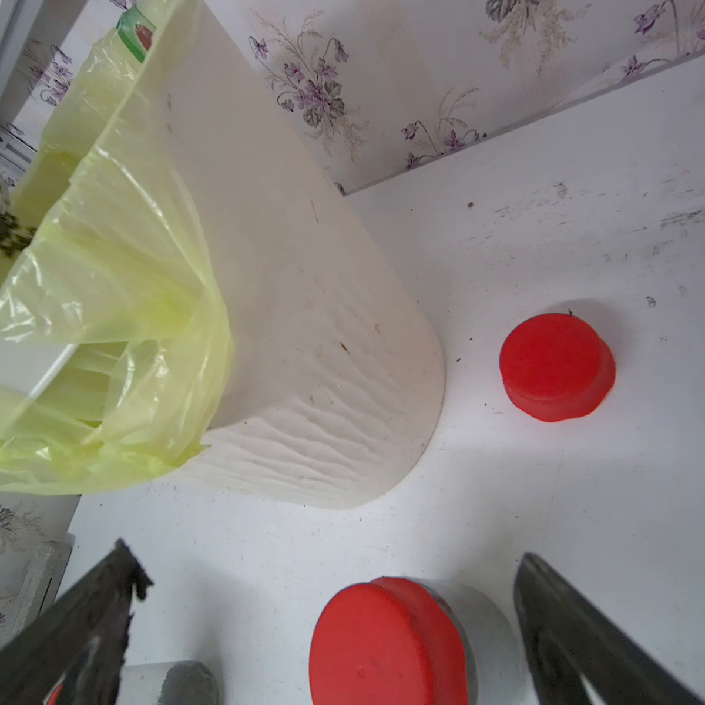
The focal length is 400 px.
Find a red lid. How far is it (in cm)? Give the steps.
Location: (388, 647)
Edges: (312, 641), (461, 641)
Apparent size = 461 - 312 = 149 px
True size ≈ 7.0 cm
Distance from the camera = focal length · true size / apparent size = 400 · 7.0 / 149 = 18.8 cm
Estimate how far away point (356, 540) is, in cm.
34.5
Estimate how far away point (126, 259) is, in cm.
13.3
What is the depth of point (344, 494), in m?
0.318
